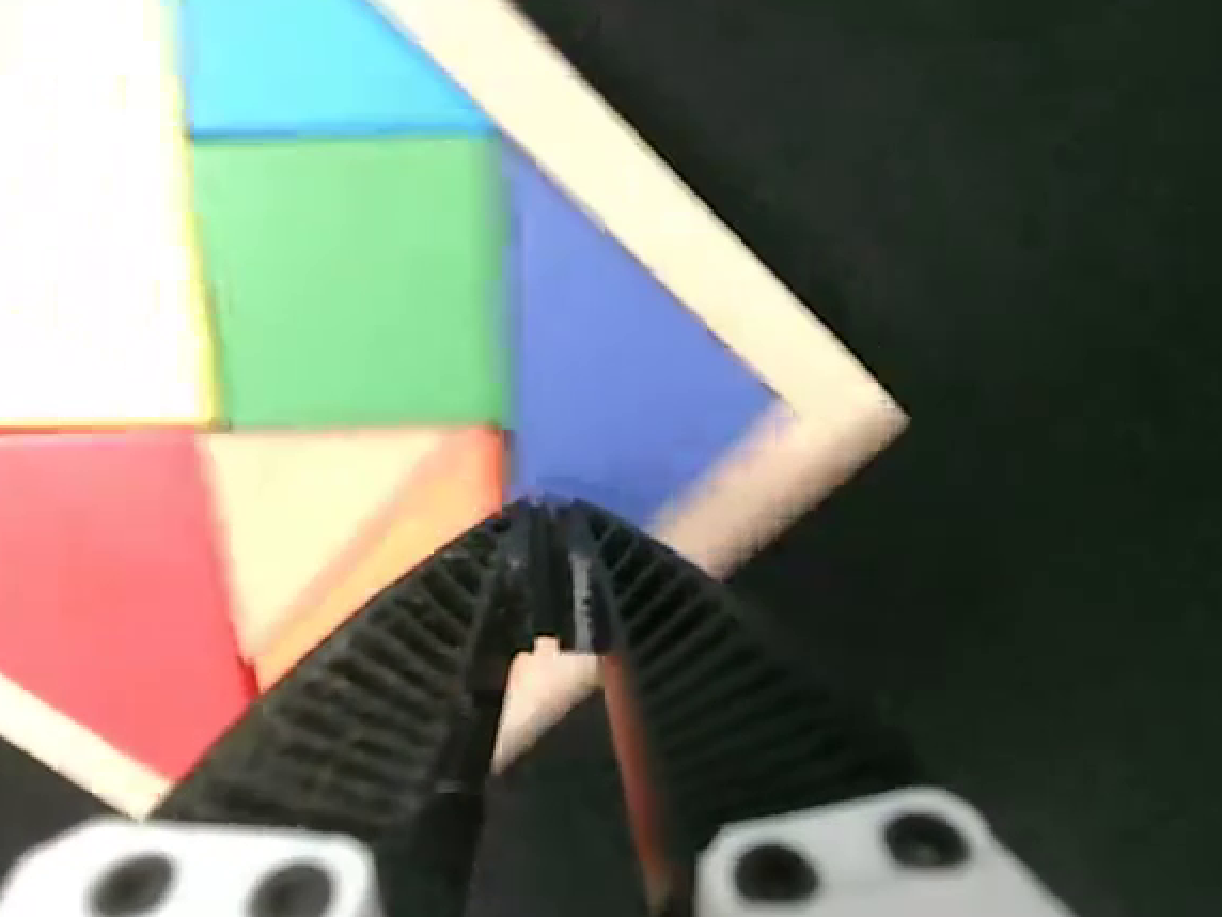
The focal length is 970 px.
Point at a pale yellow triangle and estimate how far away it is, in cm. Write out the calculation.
Pixel: (293, 492)
Edge pixels: (223, 435), (350, 546)
Size in pixels = √((350 − 223)² + (546 − 435)²) = 169 px
Physical size ≈ 2.3 cm
Distance = focal length × physical size / size in pixels = 970 × 2.3 / 169 = 13.2 cm
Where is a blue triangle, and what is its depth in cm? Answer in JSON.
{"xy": [631, 396], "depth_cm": 13.0}
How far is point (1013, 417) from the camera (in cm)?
13.3
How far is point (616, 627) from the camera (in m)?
0.106
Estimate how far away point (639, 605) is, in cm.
11.2
